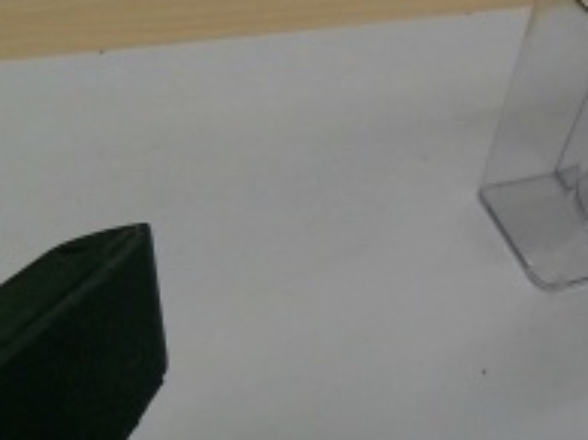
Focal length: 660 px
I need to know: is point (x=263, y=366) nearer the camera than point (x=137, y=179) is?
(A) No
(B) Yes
(B)
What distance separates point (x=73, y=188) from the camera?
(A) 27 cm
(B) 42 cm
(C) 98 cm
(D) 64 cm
(A)
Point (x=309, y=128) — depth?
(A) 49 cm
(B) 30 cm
(B)
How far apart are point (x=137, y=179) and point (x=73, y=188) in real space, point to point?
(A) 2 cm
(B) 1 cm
(A)
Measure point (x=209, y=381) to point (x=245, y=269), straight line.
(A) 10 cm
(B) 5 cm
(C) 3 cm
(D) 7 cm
(B)
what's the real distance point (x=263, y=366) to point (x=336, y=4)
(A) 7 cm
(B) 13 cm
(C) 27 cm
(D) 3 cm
(C)
